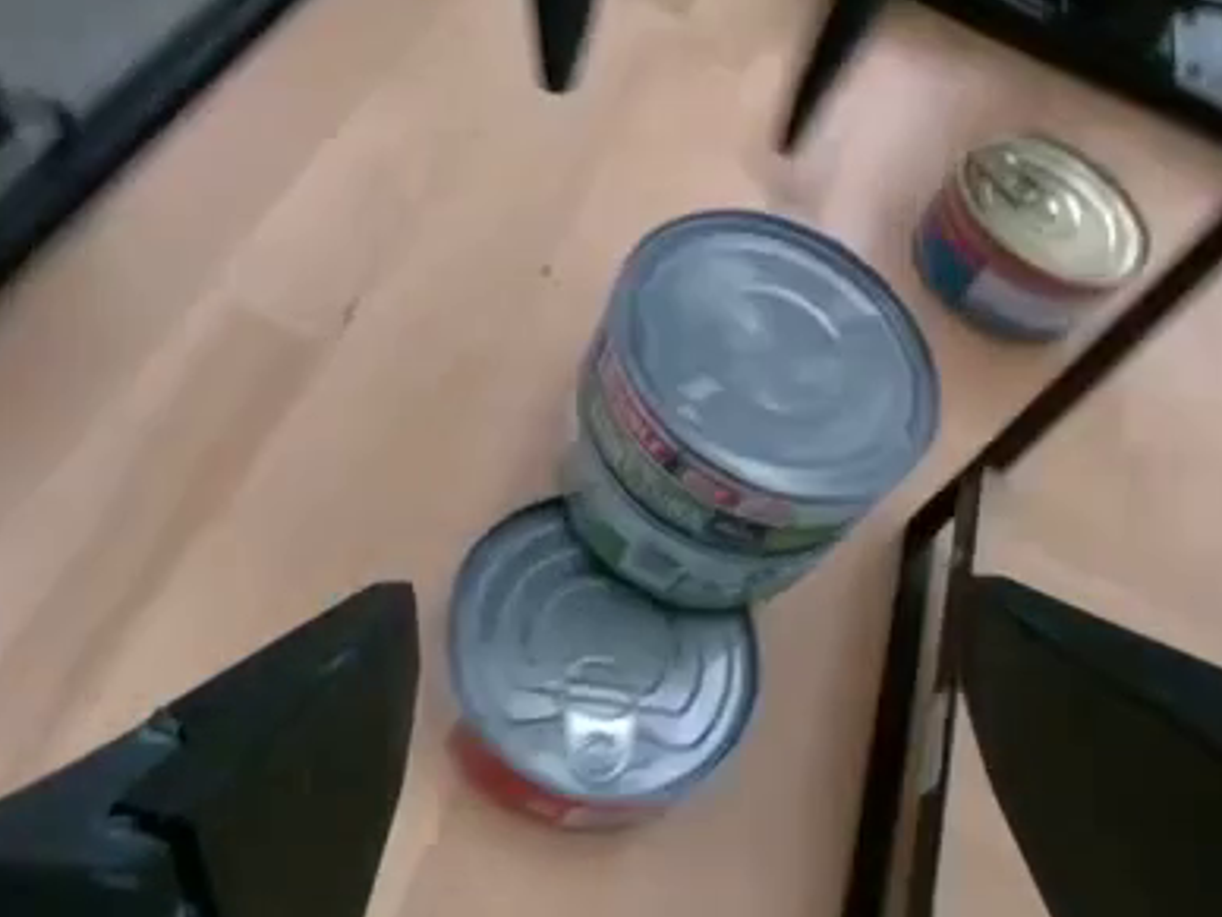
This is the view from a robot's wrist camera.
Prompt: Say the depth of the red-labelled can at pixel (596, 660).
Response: Approximately 266 mm.

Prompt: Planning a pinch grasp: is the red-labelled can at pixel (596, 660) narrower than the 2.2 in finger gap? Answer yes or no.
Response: No.

